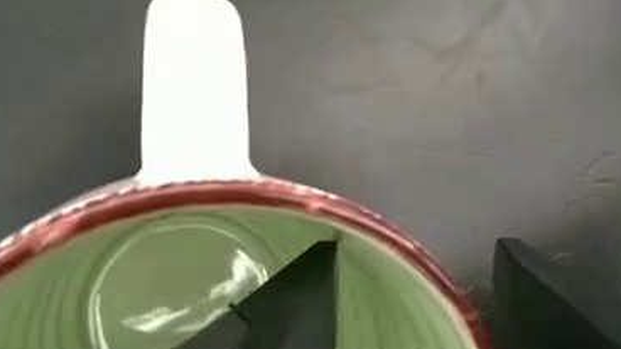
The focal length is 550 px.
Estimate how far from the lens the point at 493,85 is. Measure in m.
around 0.20 m
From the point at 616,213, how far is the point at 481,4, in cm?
around 10 cm
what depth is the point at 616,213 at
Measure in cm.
around 22 cm
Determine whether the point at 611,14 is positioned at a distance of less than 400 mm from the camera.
yes
